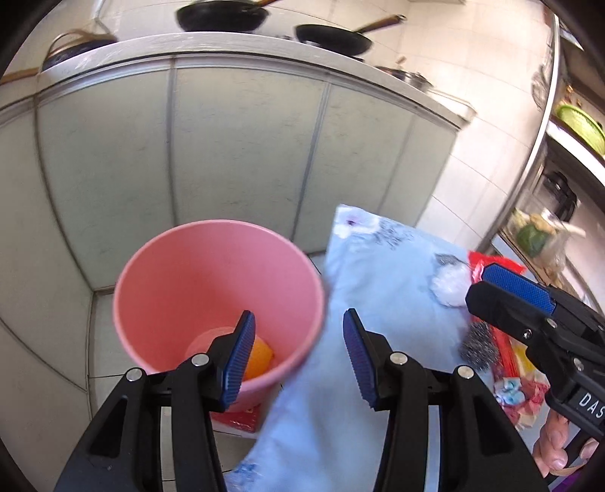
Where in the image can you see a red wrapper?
[503,343]

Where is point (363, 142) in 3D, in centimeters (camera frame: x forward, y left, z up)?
(68.9, -20.8, 37.6)

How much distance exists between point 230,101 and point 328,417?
0.60m

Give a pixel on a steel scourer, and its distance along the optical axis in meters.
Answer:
[480, 348], 0.194 meters

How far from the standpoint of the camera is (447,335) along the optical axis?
24.4 centimetres

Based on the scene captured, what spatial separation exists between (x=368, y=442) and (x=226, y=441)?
49.3 centimetres

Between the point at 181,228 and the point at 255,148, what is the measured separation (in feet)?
1.25

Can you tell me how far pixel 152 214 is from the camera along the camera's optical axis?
542mm

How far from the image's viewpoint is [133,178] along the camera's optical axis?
0.45m

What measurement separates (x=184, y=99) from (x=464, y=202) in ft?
3.90

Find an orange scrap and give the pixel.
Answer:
(259, 358)

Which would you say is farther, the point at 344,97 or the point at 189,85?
the point at 344,97

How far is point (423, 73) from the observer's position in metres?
0.85

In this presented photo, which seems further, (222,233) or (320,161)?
(320,161)

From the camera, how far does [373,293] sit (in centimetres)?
27.2

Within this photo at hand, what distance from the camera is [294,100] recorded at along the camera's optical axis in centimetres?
50.6

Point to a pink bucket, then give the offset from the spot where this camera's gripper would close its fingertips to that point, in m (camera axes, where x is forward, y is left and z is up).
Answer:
[197,273], offset (0.194, 0.155, 0.010)

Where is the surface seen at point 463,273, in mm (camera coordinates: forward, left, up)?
(258, -219, -23)

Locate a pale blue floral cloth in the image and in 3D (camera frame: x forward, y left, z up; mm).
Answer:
(382, 288), at (282, -104, -40)

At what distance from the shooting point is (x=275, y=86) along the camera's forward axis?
45.8 cm

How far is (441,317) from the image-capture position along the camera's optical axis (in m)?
0.27

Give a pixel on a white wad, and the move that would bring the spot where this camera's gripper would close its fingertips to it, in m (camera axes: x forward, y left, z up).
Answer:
[452, 286], offset (0.130, -0.201, -0.005)
